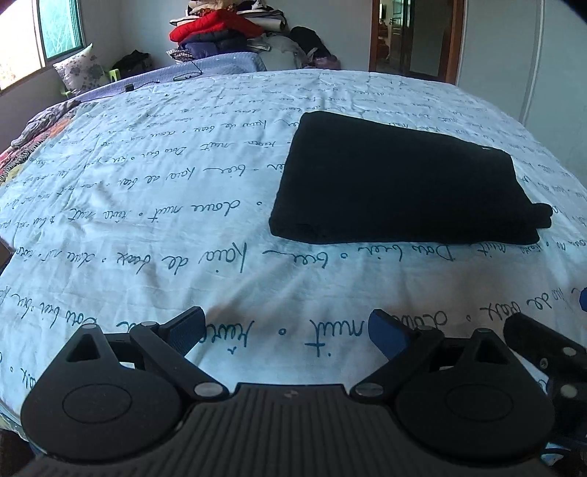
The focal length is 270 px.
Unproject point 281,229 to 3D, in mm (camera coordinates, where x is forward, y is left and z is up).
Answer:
(208, 8, 14)

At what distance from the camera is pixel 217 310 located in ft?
0.546

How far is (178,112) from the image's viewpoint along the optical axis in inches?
18.60

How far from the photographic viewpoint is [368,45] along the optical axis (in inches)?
77.69

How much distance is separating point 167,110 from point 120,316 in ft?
1.605

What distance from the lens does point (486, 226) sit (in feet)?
0.640

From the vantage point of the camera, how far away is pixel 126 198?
0.882 feet

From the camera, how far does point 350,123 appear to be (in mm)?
308

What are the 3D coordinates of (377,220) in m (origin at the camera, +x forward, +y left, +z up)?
(0.200, -0.064, 0.020)

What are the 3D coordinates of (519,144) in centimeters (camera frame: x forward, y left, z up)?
(36.0, -42.9, 19.4)

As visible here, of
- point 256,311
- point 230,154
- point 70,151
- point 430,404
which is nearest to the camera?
point 430,404

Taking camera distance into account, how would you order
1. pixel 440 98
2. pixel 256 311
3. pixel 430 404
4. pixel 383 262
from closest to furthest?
pixel 430 404
pixel 256 311
pixel 383 262
pixel 440 98

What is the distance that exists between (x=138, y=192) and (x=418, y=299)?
0.973ft

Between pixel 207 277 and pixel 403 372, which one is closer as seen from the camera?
pixel 403 372

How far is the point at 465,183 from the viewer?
22.1 cm

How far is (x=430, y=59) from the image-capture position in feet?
9.297

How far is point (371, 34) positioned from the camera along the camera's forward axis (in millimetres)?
1889

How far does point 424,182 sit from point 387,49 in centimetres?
437.7

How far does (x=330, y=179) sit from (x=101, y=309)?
8.33 inches

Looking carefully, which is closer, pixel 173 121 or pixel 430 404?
pixel 430 404

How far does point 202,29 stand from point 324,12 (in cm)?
111.0

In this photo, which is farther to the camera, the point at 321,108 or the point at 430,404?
the point at 321,108

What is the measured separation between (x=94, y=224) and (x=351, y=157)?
27.5 centimetres
